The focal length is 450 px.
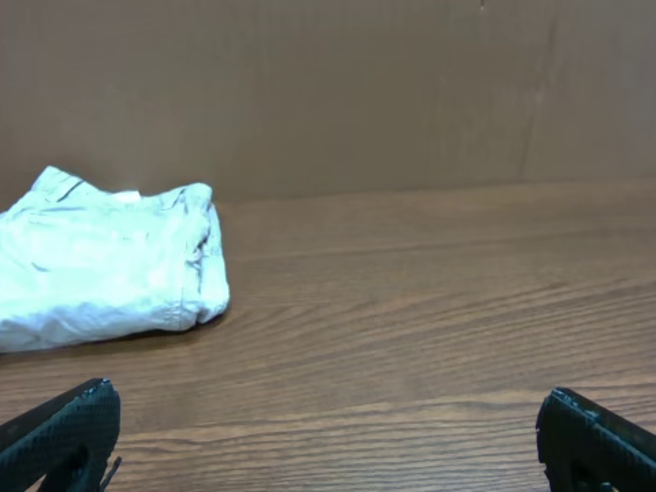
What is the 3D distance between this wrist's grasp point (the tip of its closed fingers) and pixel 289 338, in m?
0.278

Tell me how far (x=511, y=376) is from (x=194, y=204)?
35.9 cm

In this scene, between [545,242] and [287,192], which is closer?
[545,242]

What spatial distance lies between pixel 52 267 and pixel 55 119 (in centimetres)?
22.7

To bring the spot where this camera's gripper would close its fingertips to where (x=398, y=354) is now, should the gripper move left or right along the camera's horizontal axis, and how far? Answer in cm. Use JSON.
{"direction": "right", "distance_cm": 5.5}

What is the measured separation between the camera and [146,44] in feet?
1.647

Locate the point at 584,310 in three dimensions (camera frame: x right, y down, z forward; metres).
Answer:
(0.227, 0.058, 0.389)

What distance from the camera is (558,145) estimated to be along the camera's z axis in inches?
24.80

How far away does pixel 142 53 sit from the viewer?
0.507m

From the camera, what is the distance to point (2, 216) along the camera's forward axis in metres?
0.461

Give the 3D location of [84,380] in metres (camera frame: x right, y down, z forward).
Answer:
(-0.182, 0.101, 0.330)

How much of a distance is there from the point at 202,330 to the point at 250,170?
0.907 ft

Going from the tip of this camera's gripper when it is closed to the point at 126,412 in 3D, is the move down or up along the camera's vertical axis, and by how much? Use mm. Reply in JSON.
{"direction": "down", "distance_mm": 80}

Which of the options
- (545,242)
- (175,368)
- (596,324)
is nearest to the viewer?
(175,368)

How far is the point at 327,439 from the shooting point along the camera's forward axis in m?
0.282

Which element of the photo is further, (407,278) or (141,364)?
(407,278)

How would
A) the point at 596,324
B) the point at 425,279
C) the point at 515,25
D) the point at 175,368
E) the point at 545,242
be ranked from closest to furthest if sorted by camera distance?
the point at 175,368 < the point at 596,324 < the point at 425,279 < the point at 545,242 < the point at 515,25

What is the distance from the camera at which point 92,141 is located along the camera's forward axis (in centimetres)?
55.3

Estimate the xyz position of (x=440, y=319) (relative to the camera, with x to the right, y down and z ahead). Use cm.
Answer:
(9.8, 6.4, 38.5)

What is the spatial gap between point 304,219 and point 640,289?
0.365m

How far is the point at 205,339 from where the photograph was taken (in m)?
0.368

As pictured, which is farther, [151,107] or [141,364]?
[151,107]

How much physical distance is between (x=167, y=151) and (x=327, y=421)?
1.371ft

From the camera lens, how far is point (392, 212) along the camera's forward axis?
57.3 cm

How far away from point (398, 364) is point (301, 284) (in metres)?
0.135

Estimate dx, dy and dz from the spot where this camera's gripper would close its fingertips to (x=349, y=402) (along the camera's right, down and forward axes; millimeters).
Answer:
(15, 75, 213)

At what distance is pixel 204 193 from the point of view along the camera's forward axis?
0.532m
